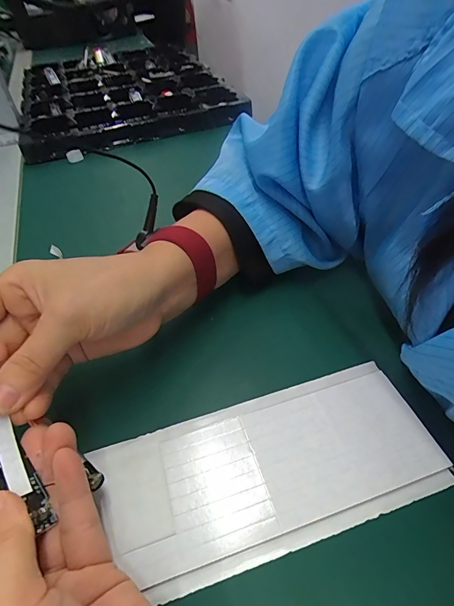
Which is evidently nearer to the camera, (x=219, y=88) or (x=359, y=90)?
(x=359, y=90)

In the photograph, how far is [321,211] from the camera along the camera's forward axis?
0.276 m

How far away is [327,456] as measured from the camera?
20.2cm

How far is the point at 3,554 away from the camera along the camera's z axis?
0.418 feet

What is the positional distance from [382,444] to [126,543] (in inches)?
5.68

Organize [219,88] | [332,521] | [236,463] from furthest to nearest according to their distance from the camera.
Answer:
1. [219,88]
2. [236,463]
3. [332,521]

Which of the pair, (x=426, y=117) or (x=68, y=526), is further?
(x=426, y=117)

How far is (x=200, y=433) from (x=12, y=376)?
4.12 inches

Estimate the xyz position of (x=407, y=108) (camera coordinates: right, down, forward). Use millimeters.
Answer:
(97, -104, 196)

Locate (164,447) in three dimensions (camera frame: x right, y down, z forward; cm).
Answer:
(-3.6, 8.3, 21.0)

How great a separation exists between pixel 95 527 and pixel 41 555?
0.023 metres

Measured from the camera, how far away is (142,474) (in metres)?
0.201

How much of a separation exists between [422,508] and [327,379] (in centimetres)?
8.2

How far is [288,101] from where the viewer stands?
9.87 inches

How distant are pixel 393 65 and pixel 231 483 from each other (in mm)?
248

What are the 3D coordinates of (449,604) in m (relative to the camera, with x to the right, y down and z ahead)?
(0.098, 0.133, 0.161)

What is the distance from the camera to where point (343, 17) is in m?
0.247

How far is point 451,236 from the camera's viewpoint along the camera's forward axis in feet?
0.617

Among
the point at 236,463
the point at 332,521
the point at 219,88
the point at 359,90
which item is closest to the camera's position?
the point at 332,521

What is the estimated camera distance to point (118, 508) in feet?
0.624

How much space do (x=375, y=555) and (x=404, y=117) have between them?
223 millimetres

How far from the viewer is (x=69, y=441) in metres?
0.172

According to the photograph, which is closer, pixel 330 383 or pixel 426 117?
pixel 426 117
